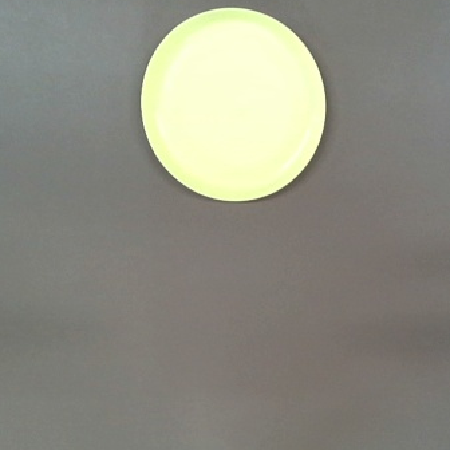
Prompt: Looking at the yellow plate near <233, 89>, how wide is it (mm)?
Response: about 186 mm

